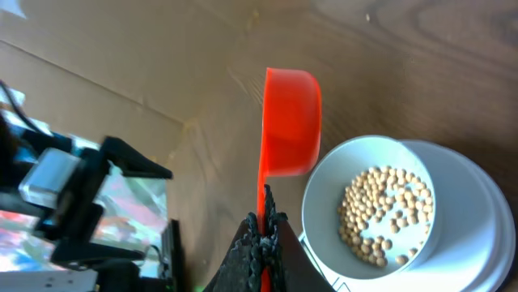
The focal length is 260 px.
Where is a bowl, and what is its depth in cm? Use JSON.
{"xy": [369, 151], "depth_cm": 24.5}
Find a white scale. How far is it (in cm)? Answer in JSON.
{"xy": [466, 266], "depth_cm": 18.4}
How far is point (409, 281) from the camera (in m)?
0.207
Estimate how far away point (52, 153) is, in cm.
22.9
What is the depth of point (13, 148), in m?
0.268
